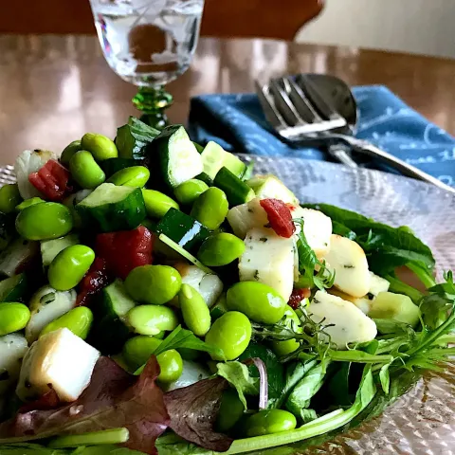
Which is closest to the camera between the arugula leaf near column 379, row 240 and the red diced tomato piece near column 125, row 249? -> red diced tomato piece
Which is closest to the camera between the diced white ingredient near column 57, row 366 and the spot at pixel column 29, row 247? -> diced white ingredient near column 57, row 366
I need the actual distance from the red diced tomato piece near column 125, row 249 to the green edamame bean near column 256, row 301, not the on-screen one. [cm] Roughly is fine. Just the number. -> 4
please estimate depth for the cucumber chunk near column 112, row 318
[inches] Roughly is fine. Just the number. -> 10
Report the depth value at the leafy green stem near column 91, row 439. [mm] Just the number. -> 231
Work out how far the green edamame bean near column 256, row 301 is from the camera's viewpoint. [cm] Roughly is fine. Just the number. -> 27
